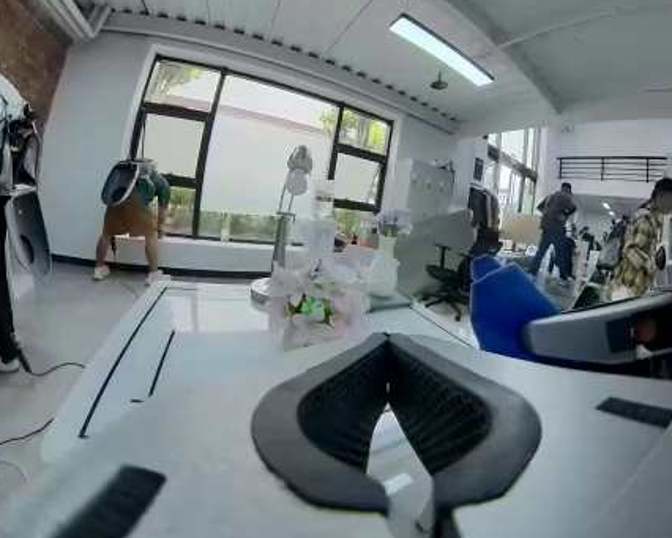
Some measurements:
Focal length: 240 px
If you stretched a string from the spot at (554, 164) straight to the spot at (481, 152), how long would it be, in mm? 4418 mm
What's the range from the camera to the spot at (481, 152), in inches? 152.6 in
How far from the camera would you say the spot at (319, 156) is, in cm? 320.6 cm
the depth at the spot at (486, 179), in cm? 425.8 cm
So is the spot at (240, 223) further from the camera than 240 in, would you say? no
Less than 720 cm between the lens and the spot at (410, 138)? yes
